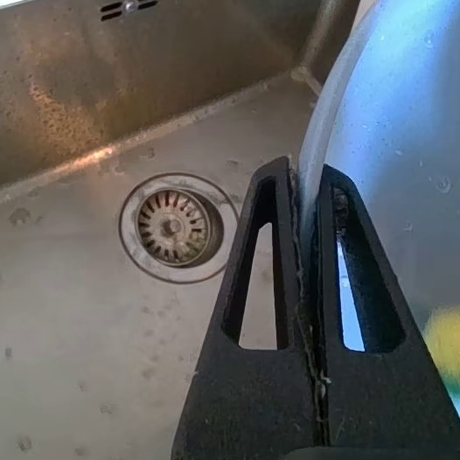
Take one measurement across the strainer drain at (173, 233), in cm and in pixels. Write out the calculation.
Real span ≈ 10.5 cm
Endpoints: (161, 278), (190, 176)
Span in the image = √((190 - 161)² + (278 - 176)²) = 106 px
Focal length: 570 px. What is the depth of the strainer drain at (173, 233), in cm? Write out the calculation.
Distance = focal length × real span / span in the image = 570 × 10.5 / 106 = 56.5 cm
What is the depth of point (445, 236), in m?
0.228
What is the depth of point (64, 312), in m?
0.481
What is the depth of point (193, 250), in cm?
53.3
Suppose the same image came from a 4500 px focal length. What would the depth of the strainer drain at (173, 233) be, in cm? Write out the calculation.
Distance = focal length × real span / span in the image = 4500 × 10.5 / 106 = 445.8 cm
